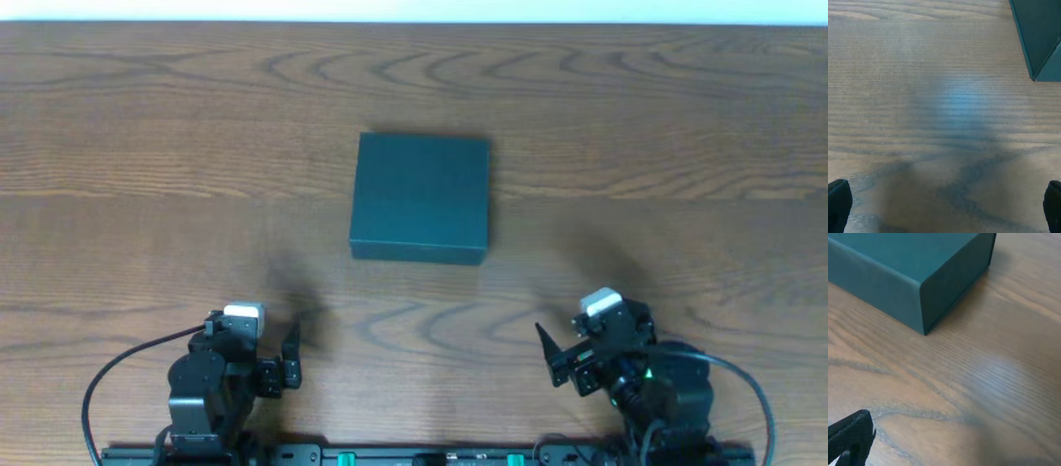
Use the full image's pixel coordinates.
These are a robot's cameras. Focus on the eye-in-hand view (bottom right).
Which way is the box at x=876, y=288 from the gripper, left or right? left
what's the forward distance to the box at x=876, y=288 from the fingertips along the approach axis
I need it in inches. No need to be exact. Leave out the unit. 7
